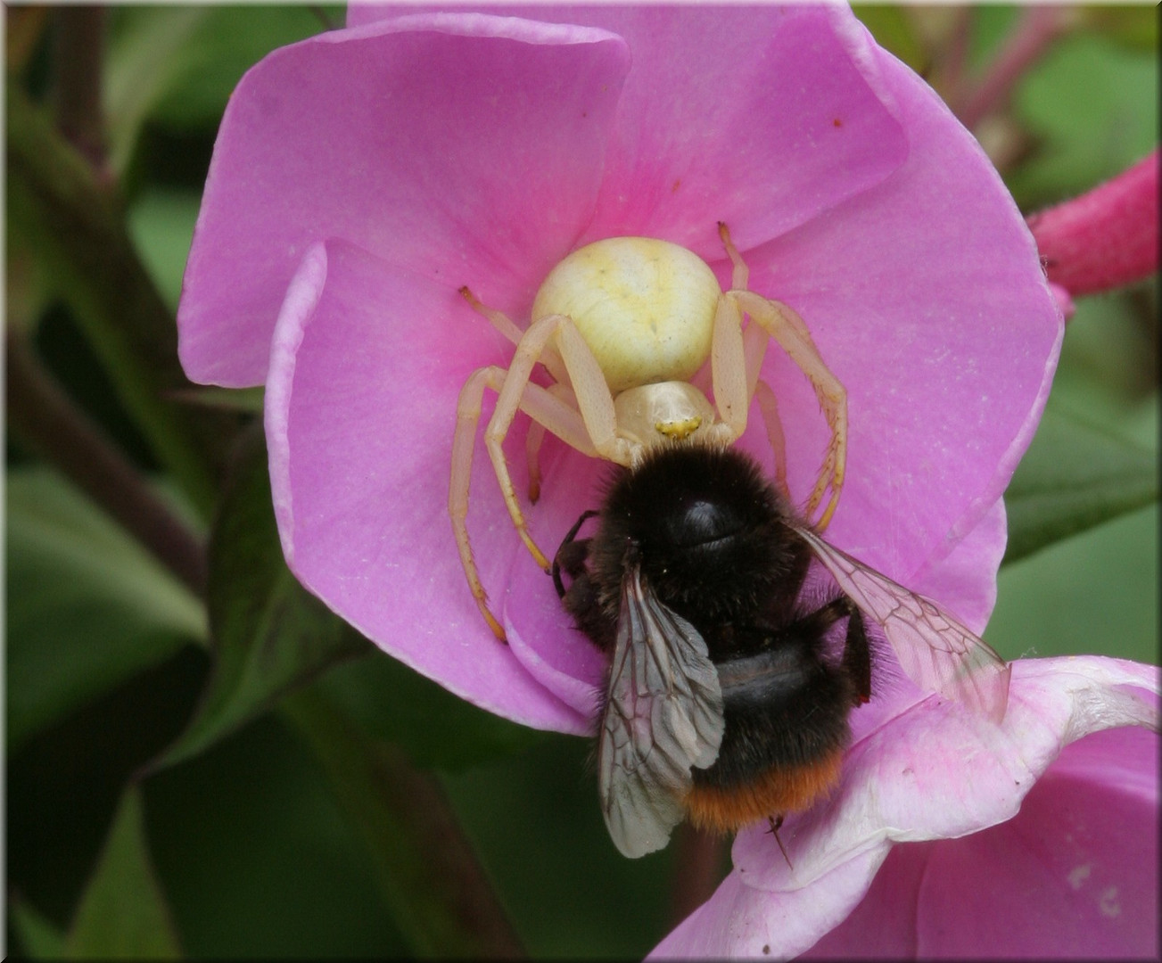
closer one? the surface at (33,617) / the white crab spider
the white crab spider
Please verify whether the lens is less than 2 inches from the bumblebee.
no
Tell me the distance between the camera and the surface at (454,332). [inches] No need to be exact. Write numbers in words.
three inches
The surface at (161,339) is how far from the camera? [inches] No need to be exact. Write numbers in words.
three inches
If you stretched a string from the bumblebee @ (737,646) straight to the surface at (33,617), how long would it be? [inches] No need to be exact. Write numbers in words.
two inches
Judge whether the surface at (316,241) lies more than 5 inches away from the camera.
no
